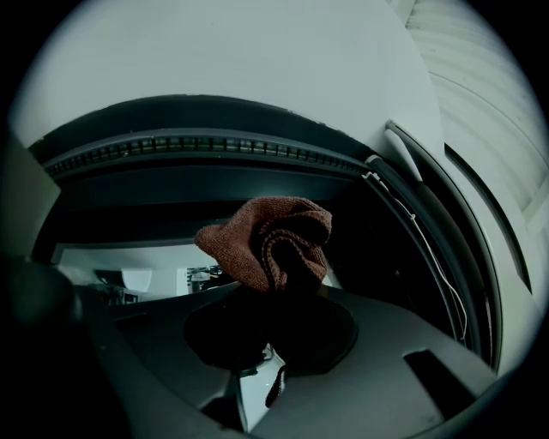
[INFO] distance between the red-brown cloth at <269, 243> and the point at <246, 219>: 1.0 inches
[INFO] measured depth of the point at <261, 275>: 3.2 inches
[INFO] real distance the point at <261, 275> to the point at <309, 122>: 7.8 inches
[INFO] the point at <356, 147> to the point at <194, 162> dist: 10.7 inches
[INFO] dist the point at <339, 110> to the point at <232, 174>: 7.3 inches
